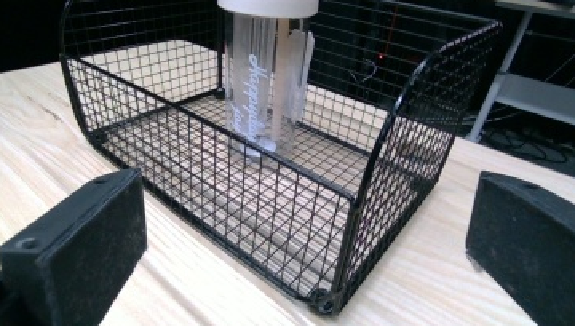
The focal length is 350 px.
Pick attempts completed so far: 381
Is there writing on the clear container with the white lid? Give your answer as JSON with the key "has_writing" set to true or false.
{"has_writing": true}
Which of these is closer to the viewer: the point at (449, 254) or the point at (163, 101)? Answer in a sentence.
Measured from the camera, the closer of the point at (449, 254) and the point at (163, 101) is the point at (163, 101).
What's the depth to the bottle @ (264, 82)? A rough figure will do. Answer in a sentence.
The camera sees the bottle @ (264, 82) at a depth of 30 cm.
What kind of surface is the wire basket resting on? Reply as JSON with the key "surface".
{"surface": "light wooden tabletop"}
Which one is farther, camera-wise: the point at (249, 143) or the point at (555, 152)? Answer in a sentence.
In this photo, of the point at (249, 143) and the point at (555, 152), the more distant one is the point at (555, 152).
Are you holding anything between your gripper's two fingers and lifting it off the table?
No, nothing is being lifted.
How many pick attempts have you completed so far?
381 pick attempts
